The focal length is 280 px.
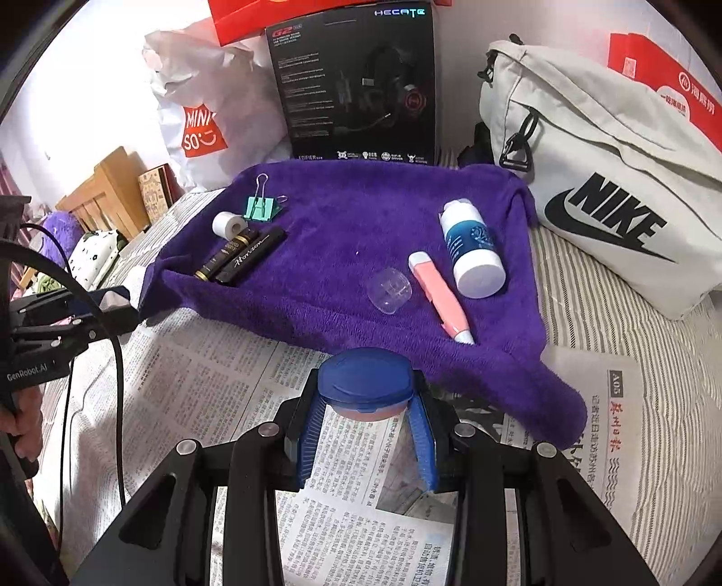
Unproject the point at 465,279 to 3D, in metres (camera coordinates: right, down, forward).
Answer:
(0.065, -0.019, 0.177)

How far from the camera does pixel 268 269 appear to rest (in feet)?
0.77

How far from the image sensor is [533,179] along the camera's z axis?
21.0 centimetres

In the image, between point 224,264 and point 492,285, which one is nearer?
point 492,285

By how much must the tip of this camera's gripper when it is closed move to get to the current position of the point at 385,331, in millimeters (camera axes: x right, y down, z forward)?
(8, -24, 16)

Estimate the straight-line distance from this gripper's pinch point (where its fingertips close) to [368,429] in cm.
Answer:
4.0

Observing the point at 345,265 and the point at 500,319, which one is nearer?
the point at 500,319

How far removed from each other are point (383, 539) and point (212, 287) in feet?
0.66

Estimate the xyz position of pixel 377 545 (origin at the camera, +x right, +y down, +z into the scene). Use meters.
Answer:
(0.005, 0.125, 0.107)

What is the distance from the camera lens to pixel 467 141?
35.2 centimetres

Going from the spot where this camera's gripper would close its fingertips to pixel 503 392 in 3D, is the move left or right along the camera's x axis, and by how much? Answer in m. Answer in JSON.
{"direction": "right", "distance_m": 0.073}

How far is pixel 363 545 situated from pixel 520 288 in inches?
7.08

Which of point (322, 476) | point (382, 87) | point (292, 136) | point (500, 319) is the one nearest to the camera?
point (322, 476)

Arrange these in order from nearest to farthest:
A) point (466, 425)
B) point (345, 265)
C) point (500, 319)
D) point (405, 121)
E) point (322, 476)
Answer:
point (466, 425)
point (322, 476)
point (500, 319)
point (345, 265)
point (405, 121)

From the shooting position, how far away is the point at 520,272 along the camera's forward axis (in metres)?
0.17

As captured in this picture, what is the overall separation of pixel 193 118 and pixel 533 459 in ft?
1.52

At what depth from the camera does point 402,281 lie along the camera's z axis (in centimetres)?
18.0

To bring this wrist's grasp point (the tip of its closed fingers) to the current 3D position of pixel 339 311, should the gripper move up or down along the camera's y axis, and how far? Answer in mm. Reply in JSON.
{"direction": "up", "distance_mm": 34}

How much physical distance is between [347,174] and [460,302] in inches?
7.83

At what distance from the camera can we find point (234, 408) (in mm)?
163

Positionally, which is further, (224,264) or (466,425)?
(224,264)

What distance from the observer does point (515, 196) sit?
217 mm

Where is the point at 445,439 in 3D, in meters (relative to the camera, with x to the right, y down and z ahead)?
(0.023, 0.039, 0.074)

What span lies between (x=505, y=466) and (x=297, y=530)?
0.12 meters

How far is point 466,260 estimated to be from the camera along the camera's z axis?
0.17 metres

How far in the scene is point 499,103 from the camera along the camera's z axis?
0.19 m

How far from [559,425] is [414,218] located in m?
0.21
